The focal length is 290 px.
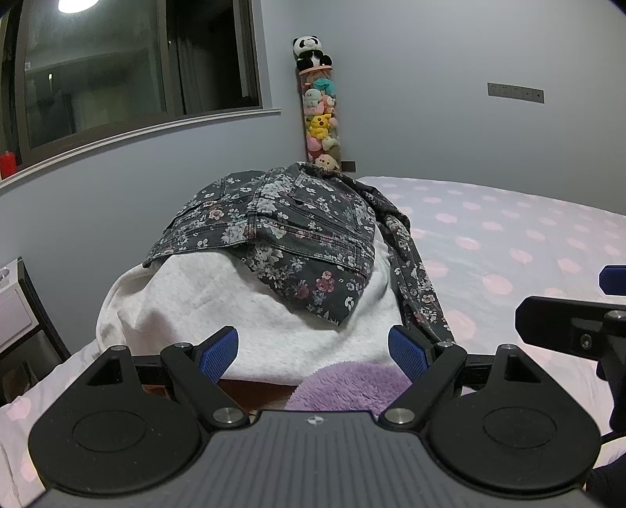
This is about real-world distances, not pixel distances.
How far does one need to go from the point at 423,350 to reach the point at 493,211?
0.983m

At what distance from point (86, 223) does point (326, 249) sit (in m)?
1.059

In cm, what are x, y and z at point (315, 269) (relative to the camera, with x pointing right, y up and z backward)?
(-0.1, -1.1, -37.4)

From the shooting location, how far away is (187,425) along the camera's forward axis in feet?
0.173

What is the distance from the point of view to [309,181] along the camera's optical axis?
0.492 metres

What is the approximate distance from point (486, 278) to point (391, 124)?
4.230 feet

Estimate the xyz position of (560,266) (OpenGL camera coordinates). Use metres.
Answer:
(0.610, -0.013, -0.529)

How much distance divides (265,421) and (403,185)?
1.314 m

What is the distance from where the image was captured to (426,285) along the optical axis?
46.8 centimetres

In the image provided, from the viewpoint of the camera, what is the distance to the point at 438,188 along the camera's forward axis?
1.155 meters

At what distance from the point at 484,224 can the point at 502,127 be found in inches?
36.81

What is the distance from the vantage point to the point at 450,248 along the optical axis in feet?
2.200

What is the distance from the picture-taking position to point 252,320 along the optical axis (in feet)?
1.159

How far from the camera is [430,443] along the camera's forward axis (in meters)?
0.049

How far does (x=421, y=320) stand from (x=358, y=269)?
12.3 centimetres

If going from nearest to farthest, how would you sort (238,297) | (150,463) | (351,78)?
(150,463) < (238,297) < (351,78)

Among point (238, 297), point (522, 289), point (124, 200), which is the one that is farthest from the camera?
point (124, 200)

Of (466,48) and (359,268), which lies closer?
(359,268)

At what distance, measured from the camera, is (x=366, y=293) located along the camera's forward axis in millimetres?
412

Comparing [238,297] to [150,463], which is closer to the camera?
[150,463]

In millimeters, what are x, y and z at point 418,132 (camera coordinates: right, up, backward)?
(586, 744, -1474)

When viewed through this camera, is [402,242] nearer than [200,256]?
No

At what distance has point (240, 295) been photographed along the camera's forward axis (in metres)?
0.359
